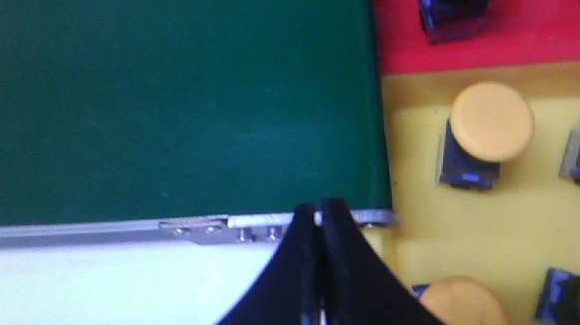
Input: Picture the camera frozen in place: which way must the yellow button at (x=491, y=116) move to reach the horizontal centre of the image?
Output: left
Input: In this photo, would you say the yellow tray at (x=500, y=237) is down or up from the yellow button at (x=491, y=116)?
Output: down
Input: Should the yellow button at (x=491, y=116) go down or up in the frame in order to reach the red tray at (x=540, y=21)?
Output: up
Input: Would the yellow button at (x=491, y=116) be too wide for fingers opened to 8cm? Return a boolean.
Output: False
